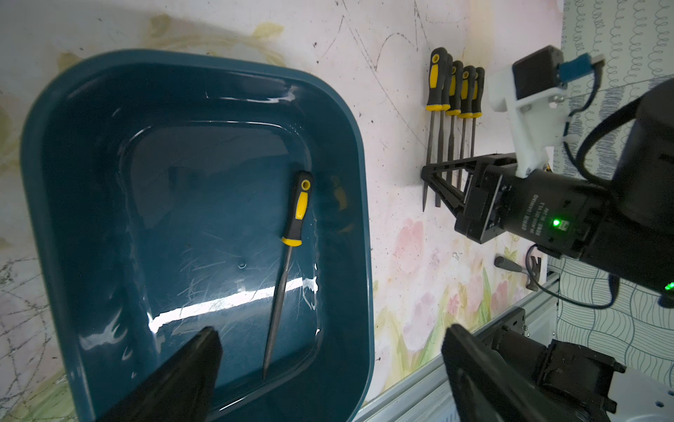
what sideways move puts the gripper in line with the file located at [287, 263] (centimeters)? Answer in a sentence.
The off-center distance of the file located at [287, 263] from the gripper centerline is 4 centimeters to the left.
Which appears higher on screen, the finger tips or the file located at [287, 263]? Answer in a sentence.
In the photo, the file located at [287, 263] appears higher than the finger tips.
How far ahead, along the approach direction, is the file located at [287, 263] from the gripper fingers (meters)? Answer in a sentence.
Looking down the gripper's axis, the fingertips are behind the file located at [287, 263] by 0.10 meters.
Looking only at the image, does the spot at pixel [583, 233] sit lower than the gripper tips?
No.
